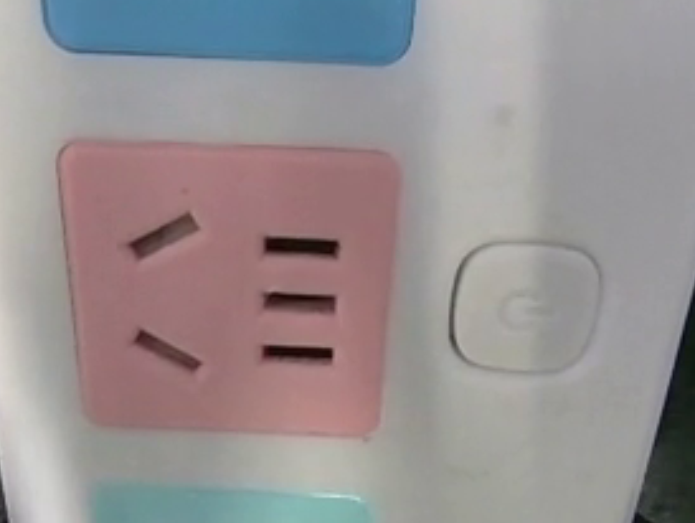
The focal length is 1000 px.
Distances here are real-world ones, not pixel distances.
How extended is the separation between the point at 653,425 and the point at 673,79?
3.8 centimetres

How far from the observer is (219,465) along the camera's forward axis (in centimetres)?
11.0

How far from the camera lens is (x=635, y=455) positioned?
0.110 meters

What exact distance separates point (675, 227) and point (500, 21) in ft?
0.089

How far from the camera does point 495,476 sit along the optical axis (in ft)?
0.364

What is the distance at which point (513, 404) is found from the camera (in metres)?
0.107

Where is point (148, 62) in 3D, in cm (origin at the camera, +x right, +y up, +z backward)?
(-1.8, 1.8, -9.4)

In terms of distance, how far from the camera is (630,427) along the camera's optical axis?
10.9 centimetres

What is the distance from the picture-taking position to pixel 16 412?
10.9cm

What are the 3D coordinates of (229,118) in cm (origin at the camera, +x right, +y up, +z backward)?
(-1.1, 1.3, -9.6)

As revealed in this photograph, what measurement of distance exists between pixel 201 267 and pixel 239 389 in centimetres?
1.4

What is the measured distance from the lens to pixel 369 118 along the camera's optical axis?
0.096 metres

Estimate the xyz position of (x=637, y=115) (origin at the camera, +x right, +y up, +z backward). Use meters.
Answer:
(0.027, 0.013, -0.096)

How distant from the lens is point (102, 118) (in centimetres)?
9.6

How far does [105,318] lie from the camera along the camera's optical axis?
0.341ft

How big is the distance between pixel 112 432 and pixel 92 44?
0.137 feet

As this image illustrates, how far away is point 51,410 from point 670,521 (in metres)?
0.106

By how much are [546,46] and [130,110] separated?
39 millimetres
